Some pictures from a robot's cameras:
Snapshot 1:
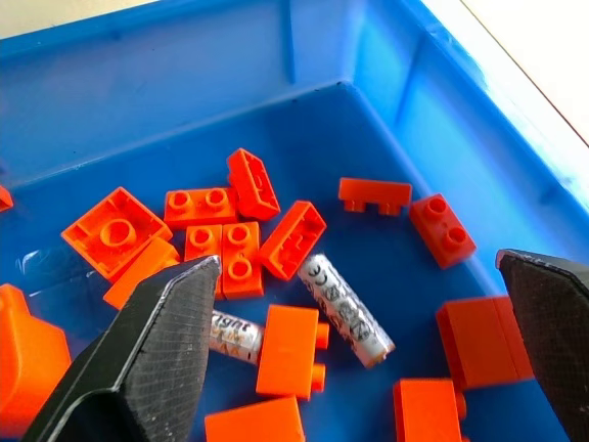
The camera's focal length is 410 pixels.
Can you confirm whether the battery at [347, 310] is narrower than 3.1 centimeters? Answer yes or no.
yes
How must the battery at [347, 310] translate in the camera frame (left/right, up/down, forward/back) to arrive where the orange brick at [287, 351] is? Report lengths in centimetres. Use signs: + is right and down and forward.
[-2.1, 1.3, -0.8]
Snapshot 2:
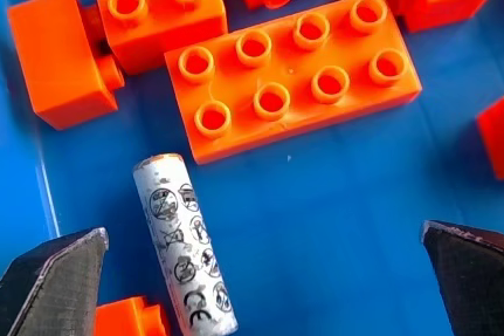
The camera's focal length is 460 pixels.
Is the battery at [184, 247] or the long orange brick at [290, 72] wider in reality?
long orange brick
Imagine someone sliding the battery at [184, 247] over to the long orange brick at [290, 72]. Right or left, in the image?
right
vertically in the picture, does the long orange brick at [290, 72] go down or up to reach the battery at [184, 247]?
down
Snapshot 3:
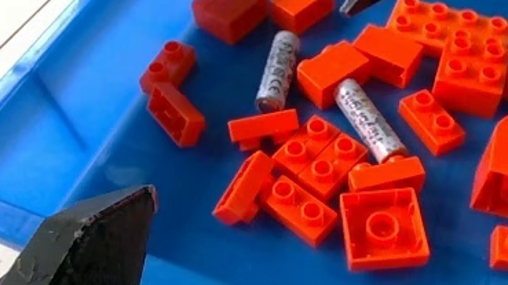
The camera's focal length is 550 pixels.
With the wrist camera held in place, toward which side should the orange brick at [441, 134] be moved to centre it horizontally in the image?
left
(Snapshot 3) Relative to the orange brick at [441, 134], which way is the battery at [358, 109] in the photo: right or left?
left
